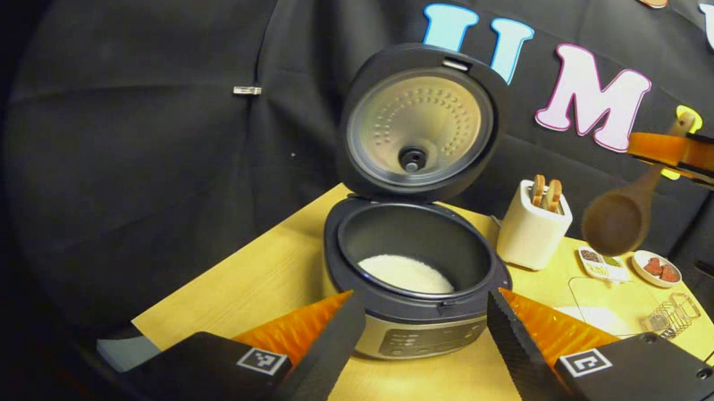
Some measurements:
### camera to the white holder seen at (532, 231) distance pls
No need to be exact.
0.50 m

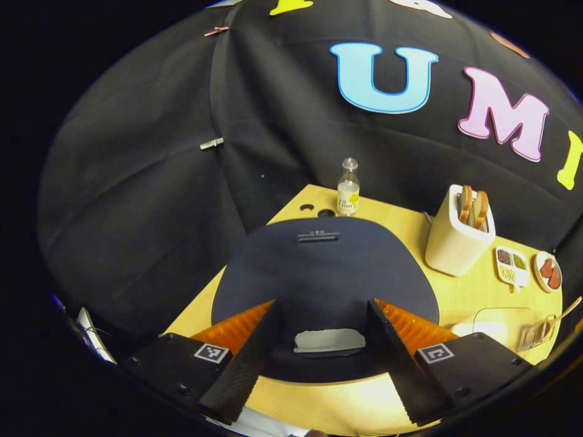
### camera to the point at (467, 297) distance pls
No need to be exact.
0.29 m

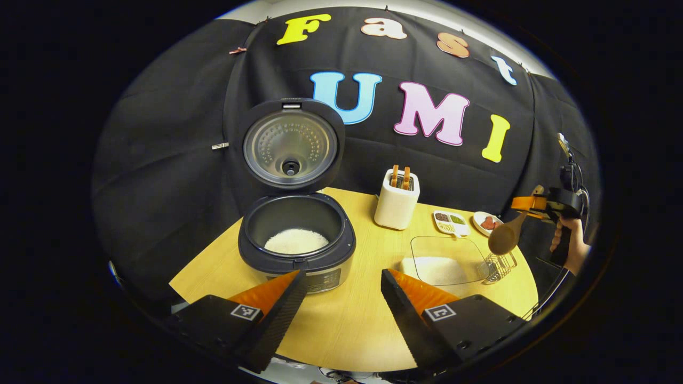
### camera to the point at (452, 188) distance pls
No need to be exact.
0.73 m

